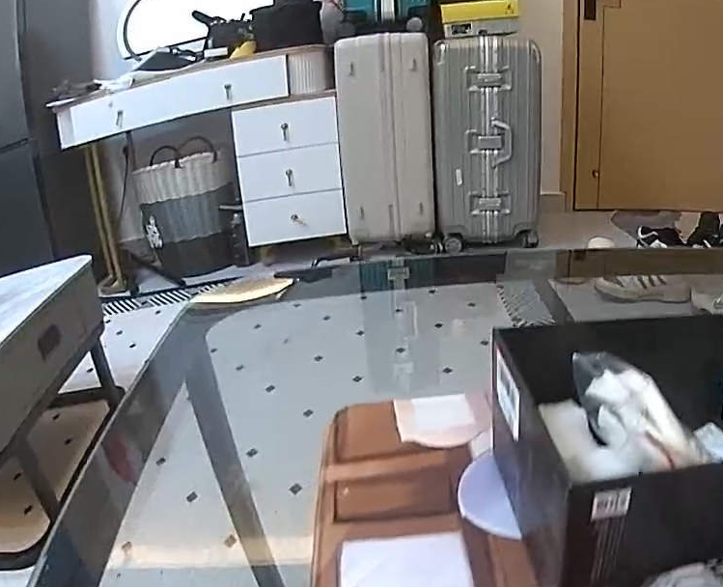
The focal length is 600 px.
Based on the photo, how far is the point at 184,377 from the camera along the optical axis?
447 mm

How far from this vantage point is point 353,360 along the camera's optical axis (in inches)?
17.21

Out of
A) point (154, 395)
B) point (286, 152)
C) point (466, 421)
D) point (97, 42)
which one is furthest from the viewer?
point (97, 42)

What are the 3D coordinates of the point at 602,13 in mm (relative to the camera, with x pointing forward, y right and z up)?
(2113, 891, 1203)

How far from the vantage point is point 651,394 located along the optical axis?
22.4cm

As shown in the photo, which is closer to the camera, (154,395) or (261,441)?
(261,441)

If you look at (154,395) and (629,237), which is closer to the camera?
(154,395)

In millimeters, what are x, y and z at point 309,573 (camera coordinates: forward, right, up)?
(242, -27, -121)

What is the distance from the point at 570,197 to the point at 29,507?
226.5cm

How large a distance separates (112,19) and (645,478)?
261.0cm

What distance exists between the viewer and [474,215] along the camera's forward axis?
1956mm

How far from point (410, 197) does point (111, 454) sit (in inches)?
66.57

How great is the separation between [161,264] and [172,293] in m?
0.224

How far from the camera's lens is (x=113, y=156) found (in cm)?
225.0

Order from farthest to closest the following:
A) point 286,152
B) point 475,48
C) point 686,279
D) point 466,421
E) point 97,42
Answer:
point 97,42 > point 286,152 > point 475,48 > point 686,279 > point 466,421

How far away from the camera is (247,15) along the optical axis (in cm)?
199.8

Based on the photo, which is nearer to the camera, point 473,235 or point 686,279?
point 686,279

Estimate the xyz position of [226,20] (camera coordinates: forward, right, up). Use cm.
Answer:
(197.5, -53.2, 100.3)

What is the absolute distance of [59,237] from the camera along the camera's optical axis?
2034mm

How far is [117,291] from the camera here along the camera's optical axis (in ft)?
7.160

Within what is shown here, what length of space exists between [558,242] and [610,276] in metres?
1.541

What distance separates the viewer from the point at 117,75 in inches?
87.22

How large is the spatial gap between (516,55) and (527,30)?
1.823 feet
